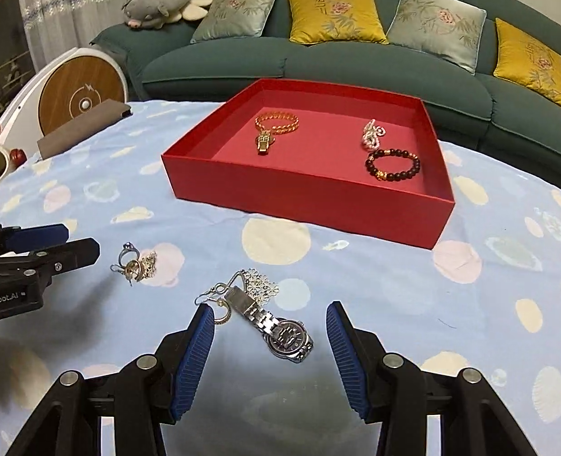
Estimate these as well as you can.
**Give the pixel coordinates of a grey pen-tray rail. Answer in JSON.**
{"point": null}

